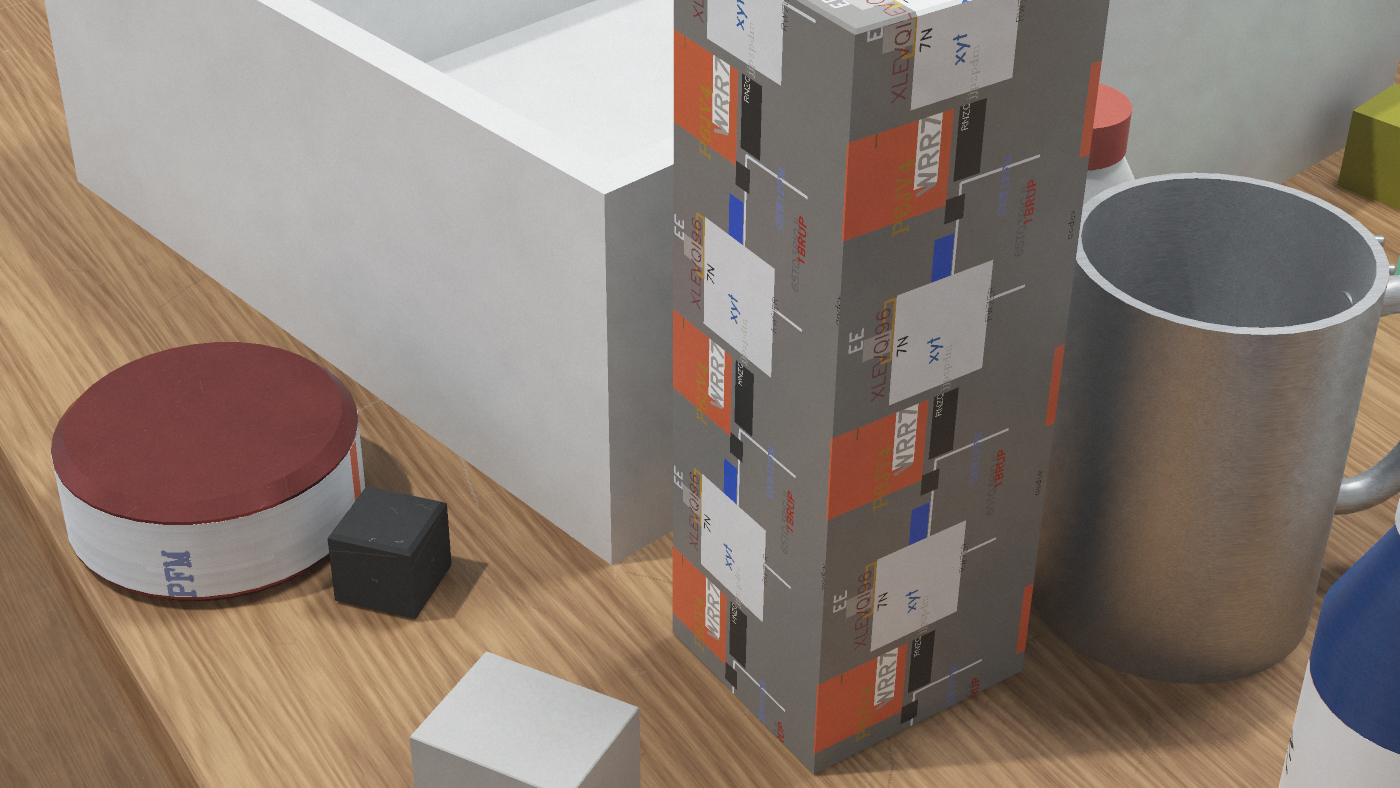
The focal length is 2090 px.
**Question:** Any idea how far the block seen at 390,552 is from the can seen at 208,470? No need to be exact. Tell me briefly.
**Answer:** Around 0.06 m.

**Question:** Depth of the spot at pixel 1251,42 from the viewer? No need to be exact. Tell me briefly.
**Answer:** The spot at pixel 1251,42 sits about 0.71 m away.

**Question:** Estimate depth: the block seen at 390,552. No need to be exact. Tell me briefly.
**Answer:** 0.56 m or so.

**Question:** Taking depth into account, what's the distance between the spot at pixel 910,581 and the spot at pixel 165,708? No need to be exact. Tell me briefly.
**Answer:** approx 0.20 m

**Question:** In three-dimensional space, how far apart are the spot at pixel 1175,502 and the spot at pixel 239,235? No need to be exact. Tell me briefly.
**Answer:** It comes to 0.33 m.

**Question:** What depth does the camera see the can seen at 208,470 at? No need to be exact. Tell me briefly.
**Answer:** The camera is 0.57 m from the can seen at 208,470.

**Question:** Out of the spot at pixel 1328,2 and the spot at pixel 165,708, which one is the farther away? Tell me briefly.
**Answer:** The spot at pixel 1328,2.

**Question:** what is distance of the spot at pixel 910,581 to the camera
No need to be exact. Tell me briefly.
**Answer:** 0.51 m, roughly.

